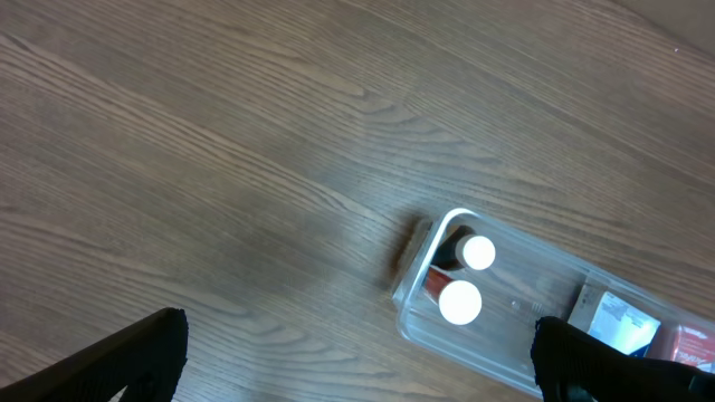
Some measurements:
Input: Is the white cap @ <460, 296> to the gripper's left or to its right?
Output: Right
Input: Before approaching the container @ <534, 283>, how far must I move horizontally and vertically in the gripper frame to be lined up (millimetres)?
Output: Right: 214 millimetres, down: 210 millimetres
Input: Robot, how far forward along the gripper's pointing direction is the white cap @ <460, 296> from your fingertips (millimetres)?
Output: 152 millimetres
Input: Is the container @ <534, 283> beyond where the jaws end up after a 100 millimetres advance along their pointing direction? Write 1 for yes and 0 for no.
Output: 1
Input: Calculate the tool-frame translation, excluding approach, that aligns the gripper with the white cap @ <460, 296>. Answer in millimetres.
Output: Right: 80 millimetres, down: 119 millimetres
